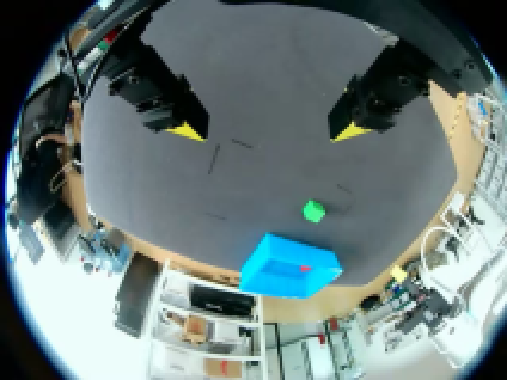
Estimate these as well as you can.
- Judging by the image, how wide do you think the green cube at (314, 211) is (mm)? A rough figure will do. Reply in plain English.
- I'd say 43 mm.
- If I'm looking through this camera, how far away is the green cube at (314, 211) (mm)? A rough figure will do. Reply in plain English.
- Roughly 317 mm from the viewpoint.
